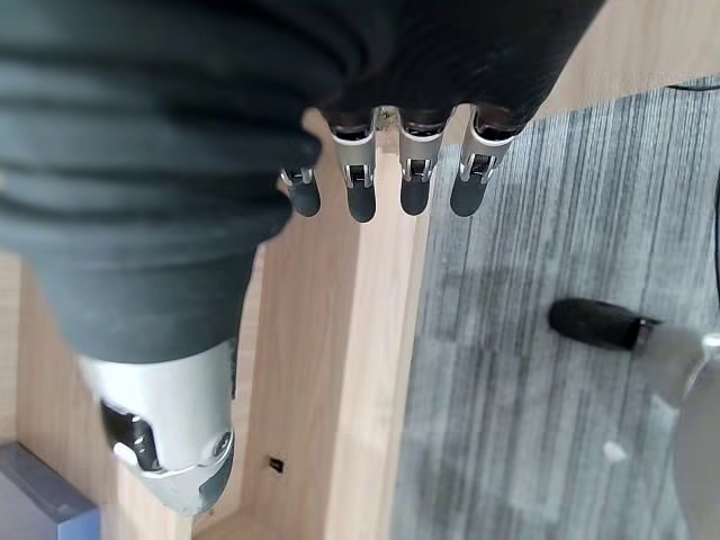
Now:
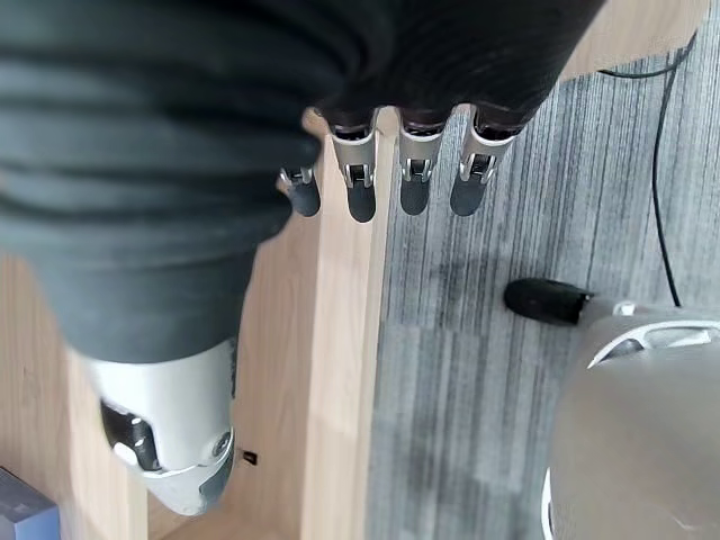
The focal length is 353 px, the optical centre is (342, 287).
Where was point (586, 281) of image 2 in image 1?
[640, 305]
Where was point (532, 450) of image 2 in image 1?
[573, 479]
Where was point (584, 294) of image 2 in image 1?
[638, 318]
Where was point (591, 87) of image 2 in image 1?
[649, 104]
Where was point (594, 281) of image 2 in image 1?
[649, 305]
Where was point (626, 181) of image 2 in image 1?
[685, 202]
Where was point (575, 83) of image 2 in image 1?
[632, 100]
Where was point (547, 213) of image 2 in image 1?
[599, 231]
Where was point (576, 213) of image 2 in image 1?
[630, 233]
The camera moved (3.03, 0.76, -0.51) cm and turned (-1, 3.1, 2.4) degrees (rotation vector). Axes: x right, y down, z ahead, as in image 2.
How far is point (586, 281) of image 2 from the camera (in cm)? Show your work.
Match in image 1: (640, 305)
Lens distortion: small
Corrected for the turn = (640, 305) rotated by (1, -3.1, -2.4) degrees = (609, 287)
Disparity in x = 609 − 586 = 23 px
Pixels from centre = 609 − 342 = 267 px
Depth = (focal length × move right − pixels from centre × move ahead) / disparity = (353 × 3.03 − 267 × (-0.51)) / 23 = (1069.59 − (-136.17)) / 23 = 1205.76 / 23 = 52.4 cm
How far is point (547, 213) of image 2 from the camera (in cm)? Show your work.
Match in image 1: (599, 231)
Lens distortion: small
Corrected for the turn = (599, 231) rotated by (1, -3.1, -2.4) degrees = (569, 217)
Disparity in x = 569 − 547 = 22 px
Pixels from centre = 569 − 342 = 227 px
Depth = (focal length × move right − pixels from centre × move ahead) / disparity = (353 × 3.03 − 227 × (-0.51)) / 22 = (1069.59 − (-115.77)) / 22 = 1185.36 / 22 = 53.9 cm
